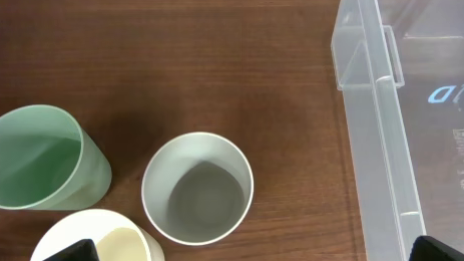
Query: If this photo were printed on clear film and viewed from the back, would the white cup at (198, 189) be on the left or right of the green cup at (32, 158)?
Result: left
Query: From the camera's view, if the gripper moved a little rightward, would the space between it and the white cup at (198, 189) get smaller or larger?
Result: larger
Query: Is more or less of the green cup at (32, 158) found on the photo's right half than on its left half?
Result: less
